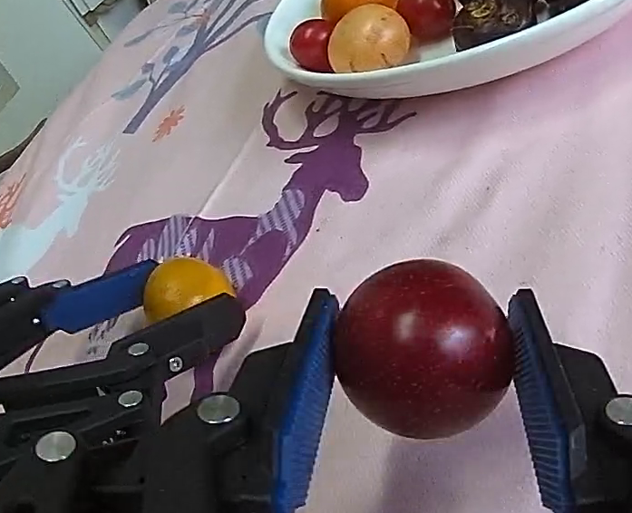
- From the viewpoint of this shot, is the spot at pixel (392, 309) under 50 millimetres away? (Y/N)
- N.
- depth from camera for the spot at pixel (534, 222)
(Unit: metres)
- Approximately 0.179 metres.
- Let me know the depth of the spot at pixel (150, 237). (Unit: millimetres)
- 306 millimetres, roughly.
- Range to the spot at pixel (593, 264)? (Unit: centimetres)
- 15.7 centimetres.
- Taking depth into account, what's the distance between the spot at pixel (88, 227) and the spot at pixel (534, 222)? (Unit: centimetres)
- Just about 29.6 centimetres.
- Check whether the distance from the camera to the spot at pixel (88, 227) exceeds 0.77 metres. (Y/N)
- N.
